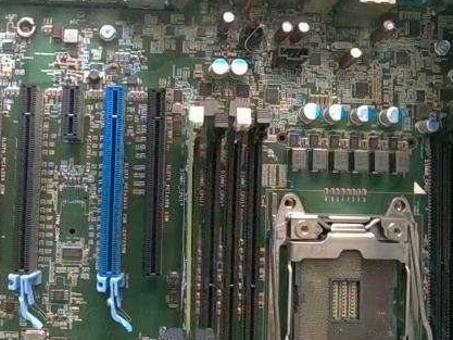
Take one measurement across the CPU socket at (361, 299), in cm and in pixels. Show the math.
Real size ≈ 8.0 cm
Opposite edges: (268, 296), (425, 302)
Size in the image = √((425 − 268)² + (302 − 296)²) = 157 px
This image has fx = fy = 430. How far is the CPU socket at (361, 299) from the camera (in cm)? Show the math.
Distance from the camera = focal length × real size ÷ size in the image = 430 × 8.0 ÷ 157 = 21.9 cm
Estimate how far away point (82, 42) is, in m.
0.216
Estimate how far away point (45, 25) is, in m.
0.215
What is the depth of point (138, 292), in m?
0.211
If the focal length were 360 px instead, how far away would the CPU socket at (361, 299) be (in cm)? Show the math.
Distance from the camera = focal length × real size ÷ size in the image = 360 × 8.0 ÷ 157 = 18.3 cm
